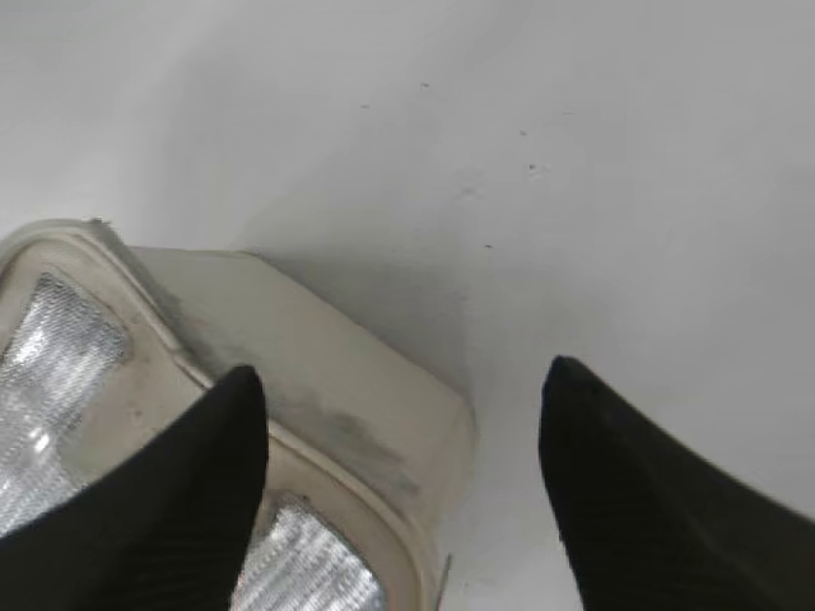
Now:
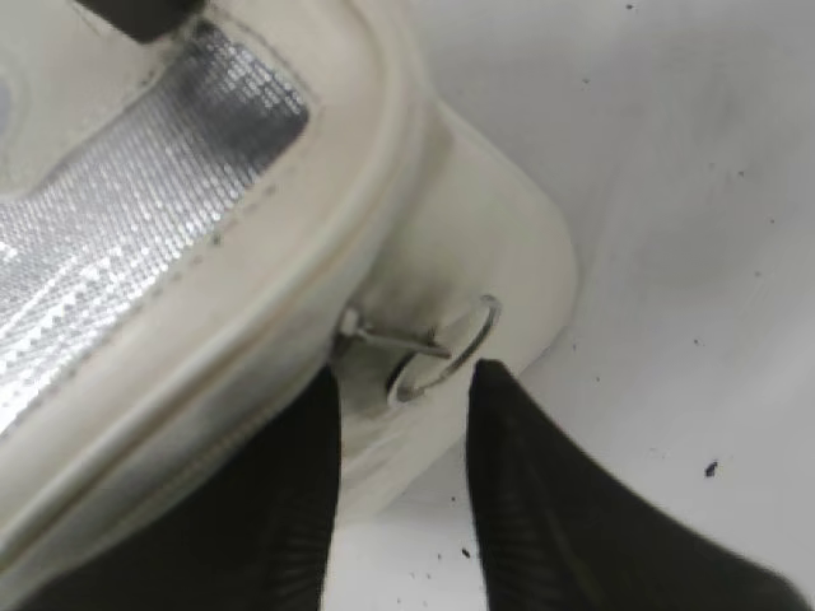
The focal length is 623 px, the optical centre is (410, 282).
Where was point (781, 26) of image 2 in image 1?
[609, 299]
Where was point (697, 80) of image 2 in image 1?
[562, 331]
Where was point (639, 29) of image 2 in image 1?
[523, 290]
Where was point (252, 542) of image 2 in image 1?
on the gripper
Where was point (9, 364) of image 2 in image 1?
out of view
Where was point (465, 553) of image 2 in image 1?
out of view
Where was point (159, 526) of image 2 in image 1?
on the gripper
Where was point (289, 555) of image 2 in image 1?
on the gripper
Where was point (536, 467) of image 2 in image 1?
on the gripper
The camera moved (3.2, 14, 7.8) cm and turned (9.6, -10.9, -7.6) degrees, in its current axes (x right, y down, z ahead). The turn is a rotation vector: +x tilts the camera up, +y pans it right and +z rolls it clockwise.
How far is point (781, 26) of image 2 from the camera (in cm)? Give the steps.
Match in image 1: (609, 299)
Lens distortion: small
Without the rotation = (609, 299) rotated by (-9.6, 10.9, 7.6) degrees = (745, 449)
Shift in y = 449 - 26 = 423 px
Pixels from centre = 449 - 282 = 167 px
Depth = (focal length · move down - pixels from centre · move ahead) / shift = (623 · 14 - 167 · 7.8) / 423 = (8722 - 1302.6) / 423 = 7419.4 / 423 = 17.5 cm
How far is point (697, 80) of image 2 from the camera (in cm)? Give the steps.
Match in image 1: (562, 331)
Lens distortion: small
Without the rotation = (562, 331) rotated by (-9.6, 10.9, 7.6) degrees = (686, 476)
Shift in y = 476 - 80 = 396 px
Pixels from centre = 476 - 282 = 194 px
Depth = (focal length · move down - pixels from centre · move ahead) / shift = (623 · 14 - 194 · 7.8) / 396 = (8722 - 1513.2) / 396 = 7208.8 / 396 = 18.2 cm
